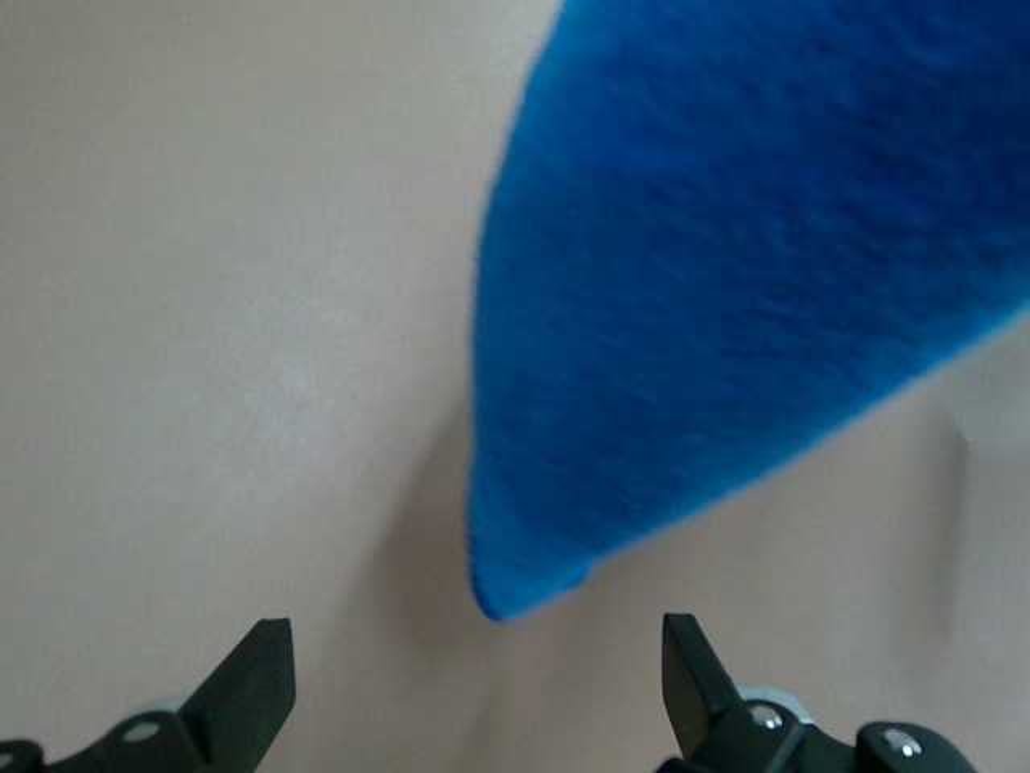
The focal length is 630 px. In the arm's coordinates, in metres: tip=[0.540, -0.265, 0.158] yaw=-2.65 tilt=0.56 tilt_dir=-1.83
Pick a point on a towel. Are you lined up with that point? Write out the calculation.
Towel: pixel (760, 208)
Going straight down, the gripper lands at: (372, 615)
Error right in the image ≈ 0.036 m
Error up in the image ≈ 0.087 m
Image right, in the arm's axes = (cos(yaw), sin(yaw)) = (cos(-2.65), sin(-2.65)) = (-0.882, -0.472)
Image up, in the arm's axes = (-sin(yaw), cos(yaw)) = (0.472, -0.882)
Move = error right * image right + error up * image up = 0.036 * (-0.882, -0.472) + 0.087 * (0.472, -0.882) = (0.009, -0.094) m
New position = tip + move = (0.540, -0.265) + (0.009, -0.094) = (0.549, -0.359) m
Length of the move = sqrt(0.009^2 + (-0.094)^2) = 0.094 m
Lined up (within 0.02 m)? 0.094 >= 0.02, so no
